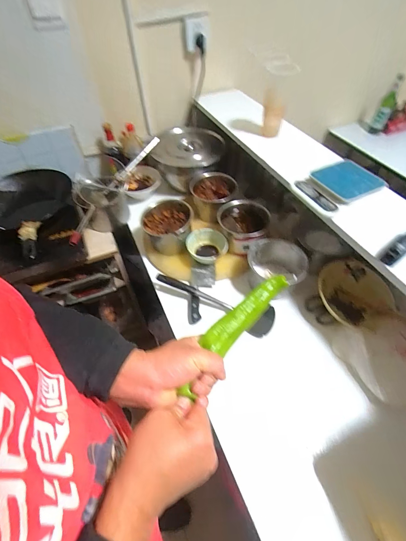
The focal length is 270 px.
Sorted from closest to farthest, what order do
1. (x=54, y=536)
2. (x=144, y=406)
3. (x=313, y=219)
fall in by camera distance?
(x=54, y=536)
(x=144, y=406)
(x=313, y=219)

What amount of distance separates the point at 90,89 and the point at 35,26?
17.7 centimetres

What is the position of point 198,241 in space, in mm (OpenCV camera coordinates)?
(-12, -90, 826)

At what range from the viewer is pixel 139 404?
321mm

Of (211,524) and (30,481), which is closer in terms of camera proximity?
(30,481)

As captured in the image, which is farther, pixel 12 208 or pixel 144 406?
pixel 12 208

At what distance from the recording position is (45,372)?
274 mm

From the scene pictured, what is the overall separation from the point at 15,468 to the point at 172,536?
1.27 metres

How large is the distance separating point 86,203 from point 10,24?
1.616ft

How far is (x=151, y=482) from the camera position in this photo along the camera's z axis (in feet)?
0.81

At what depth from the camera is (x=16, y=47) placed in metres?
0.77

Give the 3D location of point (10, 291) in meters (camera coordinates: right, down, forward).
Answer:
(-0.175, 0.019, 0.244)

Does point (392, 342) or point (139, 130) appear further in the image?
point (139, 130)

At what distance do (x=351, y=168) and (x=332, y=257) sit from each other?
22.8 centimetres

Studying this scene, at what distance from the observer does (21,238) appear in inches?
27.32

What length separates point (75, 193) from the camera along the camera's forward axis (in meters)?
0.84

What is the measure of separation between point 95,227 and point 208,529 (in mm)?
1239

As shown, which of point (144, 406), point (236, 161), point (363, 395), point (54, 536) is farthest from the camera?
point (236, 161)

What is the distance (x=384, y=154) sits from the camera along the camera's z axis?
1323 millimetres

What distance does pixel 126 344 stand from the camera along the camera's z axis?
1.094 feet

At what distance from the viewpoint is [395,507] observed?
467 mm

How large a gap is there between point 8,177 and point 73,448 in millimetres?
945

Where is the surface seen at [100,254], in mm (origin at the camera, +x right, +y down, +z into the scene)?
(-329, -51, 858)
